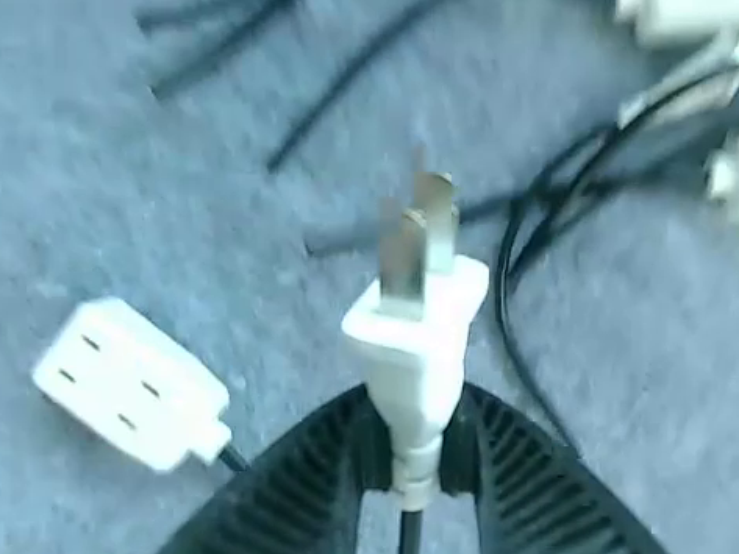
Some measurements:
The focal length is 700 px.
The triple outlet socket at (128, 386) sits 20.7 cm from the camera.
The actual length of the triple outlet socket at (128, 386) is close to 5.8 cm.
